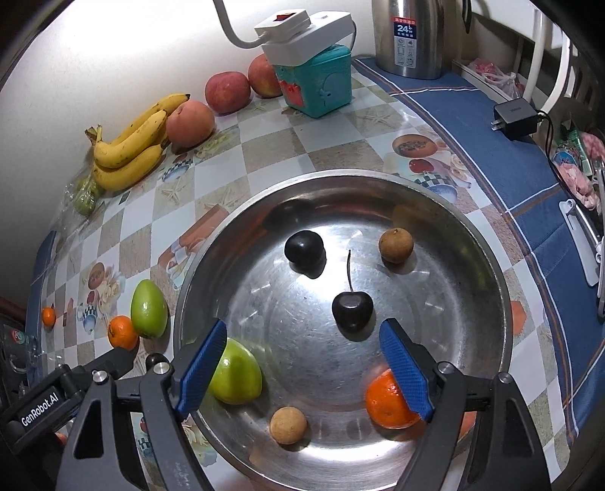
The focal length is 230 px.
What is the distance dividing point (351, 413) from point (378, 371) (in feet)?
0.116

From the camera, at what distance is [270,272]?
184 millimetres

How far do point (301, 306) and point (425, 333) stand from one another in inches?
3.70

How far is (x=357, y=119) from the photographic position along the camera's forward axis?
0.236 metres

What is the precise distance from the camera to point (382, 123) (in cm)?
22.7

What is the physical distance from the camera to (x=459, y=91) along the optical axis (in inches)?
9.48

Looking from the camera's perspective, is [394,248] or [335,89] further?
[335,89]

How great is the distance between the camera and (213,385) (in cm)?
12.7

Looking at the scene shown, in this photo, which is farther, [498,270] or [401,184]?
[401,184]

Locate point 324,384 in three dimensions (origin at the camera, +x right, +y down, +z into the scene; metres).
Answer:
(0.016, 0.087, 0.144)

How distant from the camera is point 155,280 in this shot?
20.8 cm

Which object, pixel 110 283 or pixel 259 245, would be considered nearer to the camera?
pixel 259 245

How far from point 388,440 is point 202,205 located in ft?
0.897

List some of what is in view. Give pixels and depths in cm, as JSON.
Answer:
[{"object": "stemmed cherry", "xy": [352, 311], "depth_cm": 14.0}]

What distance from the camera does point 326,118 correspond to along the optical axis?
0.813ft

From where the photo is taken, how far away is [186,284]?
6.24 inches

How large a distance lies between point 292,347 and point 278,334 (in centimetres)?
1.4

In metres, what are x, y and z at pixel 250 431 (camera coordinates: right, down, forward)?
(-0.036, 0.123, 0.129)
